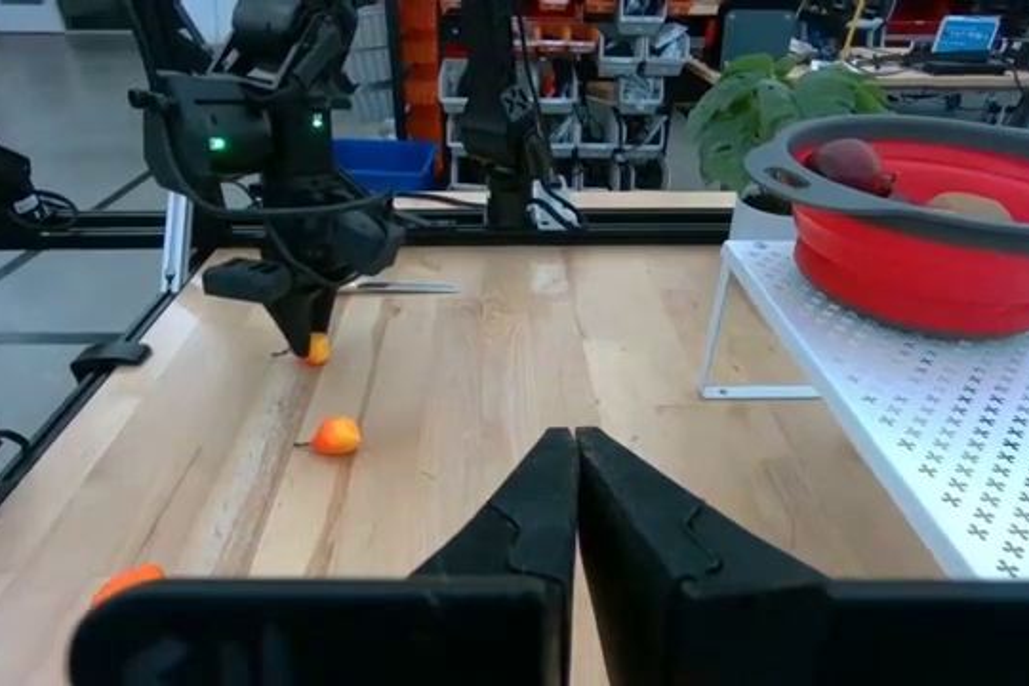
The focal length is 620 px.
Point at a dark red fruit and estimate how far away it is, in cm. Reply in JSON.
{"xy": [843, 161], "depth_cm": 37.1}
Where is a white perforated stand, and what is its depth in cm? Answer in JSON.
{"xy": [978, 418], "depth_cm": 28.5}
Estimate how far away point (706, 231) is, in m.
0.760
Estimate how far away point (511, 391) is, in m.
0.519
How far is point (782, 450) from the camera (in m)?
0.461
